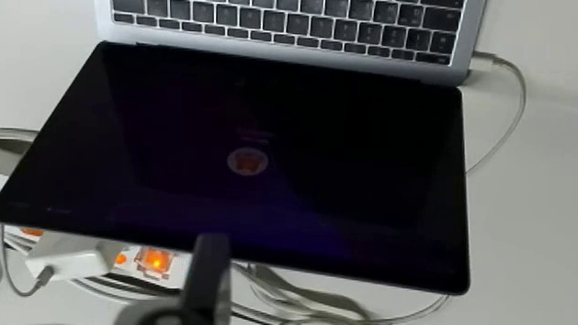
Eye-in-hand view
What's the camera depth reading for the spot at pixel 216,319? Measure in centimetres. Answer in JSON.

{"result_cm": 12.7}

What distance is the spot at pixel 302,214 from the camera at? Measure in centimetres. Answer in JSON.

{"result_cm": 43.7}

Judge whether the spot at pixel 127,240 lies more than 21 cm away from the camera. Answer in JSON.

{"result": true}

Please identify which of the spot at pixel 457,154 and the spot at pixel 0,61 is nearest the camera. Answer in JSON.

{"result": "spot at pixel 457,154"}

